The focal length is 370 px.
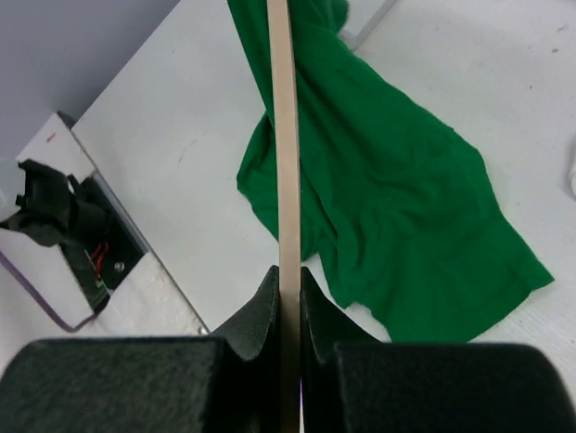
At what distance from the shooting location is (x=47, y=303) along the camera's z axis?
22.00 inches

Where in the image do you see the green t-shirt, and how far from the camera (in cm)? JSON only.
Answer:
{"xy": [399, 216], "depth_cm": 36.5}

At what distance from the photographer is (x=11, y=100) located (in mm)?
633

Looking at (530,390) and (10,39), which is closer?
(530,390)

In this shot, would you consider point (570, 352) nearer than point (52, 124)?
Yes

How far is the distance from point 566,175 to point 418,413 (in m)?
0.409

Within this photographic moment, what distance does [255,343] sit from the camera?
7.5cm

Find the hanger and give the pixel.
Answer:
(286, 133)

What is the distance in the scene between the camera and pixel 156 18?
0.695 metres

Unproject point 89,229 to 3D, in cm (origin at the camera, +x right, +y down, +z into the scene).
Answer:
(-27.6, 1.9, 50.8)

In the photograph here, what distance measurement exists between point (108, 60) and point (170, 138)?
0.863 feet

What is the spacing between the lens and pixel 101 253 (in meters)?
0.526

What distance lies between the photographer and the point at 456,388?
0.101 feet

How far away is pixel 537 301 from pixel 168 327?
407 millimetres

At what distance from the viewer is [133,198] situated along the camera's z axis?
22.07 inches

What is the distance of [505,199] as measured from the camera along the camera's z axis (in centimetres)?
35.8

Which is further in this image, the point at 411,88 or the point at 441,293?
the point at 411,88

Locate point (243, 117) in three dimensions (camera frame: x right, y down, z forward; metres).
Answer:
(-0.063, -0.140, 0.522)

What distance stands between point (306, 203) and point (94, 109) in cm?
49.1
